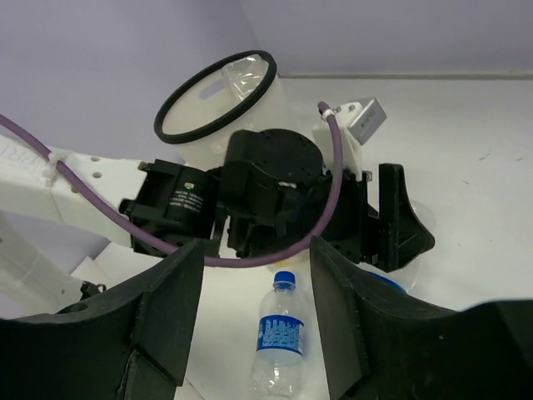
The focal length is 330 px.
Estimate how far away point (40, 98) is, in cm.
64.1
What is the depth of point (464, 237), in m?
0.423
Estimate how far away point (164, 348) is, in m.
0.092
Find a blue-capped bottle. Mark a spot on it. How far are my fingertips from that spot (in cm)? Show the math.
Where the fingertips would meet: at (256, 245), depth ≈ 14.9 cm
Blue-capped bottle: at (278, 362), depth ≈ 36.9 cm
Forward = object depth - fingertip depth = 36.9 - 14.9 = 22.0 cm
Right of the fingertips ≈ 1.7 cm
Down from the fingertips ≈ 16.1 cm
Distance = sqrt(forward^2 + right^2 + down^2) = sqrt(22.0^2 + 1.7^2 + 16.1^2) = 27.3 cm
